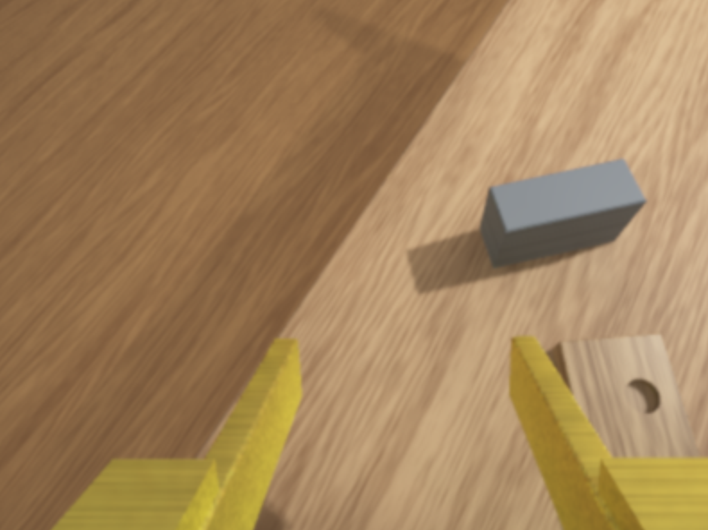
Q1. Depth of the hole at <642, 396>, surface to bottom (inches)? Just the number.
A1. 0.2

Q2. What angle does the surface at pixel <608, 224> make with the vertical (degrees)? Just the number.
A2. 0

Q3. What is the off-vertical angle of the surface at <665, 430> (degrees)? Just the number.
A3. 90

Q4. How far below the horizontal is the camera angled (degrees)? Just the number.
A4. 65

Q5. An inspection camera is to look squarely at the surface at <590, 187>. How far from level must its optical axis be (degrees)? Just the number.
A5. 90

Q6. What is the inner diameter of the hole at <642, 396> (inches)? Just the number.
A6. 0.6

